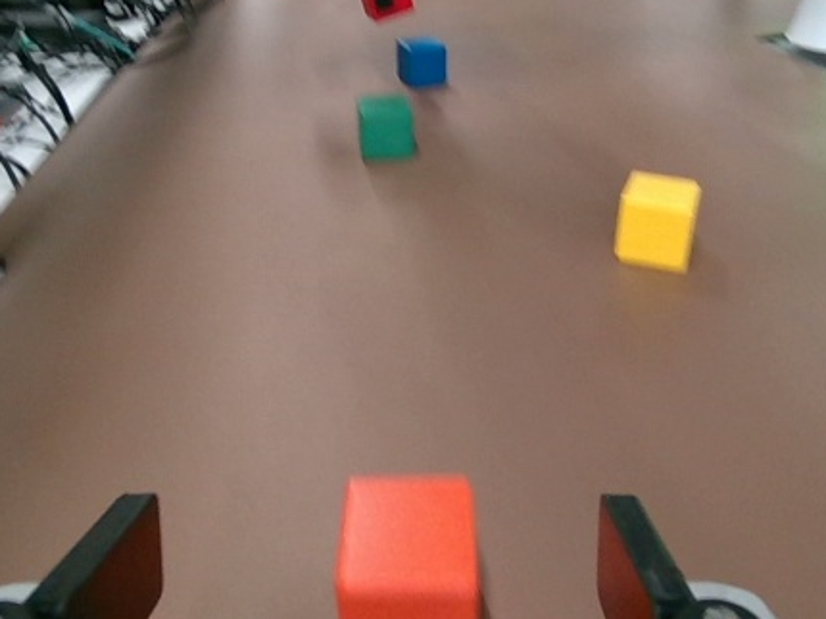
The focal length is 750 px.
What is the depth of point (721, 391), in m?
0.417
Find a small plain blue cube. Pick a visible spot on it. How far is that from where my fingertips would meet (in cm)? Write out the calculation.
Where the fingertips would meet: pixel (382, 510), depth ≈ 16.4 cm
Small plain blue cube: pixel (419, 56), depth ≈ 90.4 cm
Ahead = object depth − fingertip depth = 90.4 − 16.4 = 74.0 cm
Right of the fingertips ≈ -0.1 cm
Down from the fingertips ≈ -27.2 cm
Distance = √(ahead² + right² + down²) = √(74.0² + (-0.1)² + (-27.2)²) = 78.8 cm
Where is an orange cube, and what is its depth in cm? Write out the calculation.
Location: (408, 558)
Edge pixels: (337, 574), (477, 574)
Size in the image = 477 − 337 = 140 px
Actual size ≈ 4.9 cm
Depth = focal length × actual size ÷ size in the image = 750 × 4.9 ÷ 140 = 26.3 cm
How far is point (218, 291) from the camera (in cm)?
51.1
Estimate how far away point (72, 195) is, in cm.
64.9
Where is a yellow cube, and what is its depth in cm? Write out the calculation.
Location: (659, 206)
Edge pixels: (649, 265), (664, 176)
Size in the image = √((664 − 649)² + (265 − 176)²) = 90 px
Actual size ≈ 6.8 cm
Depth = focal length × actual size ÷ size in the image = 750 × 6.8 ÷ 90 = 56.7 cm
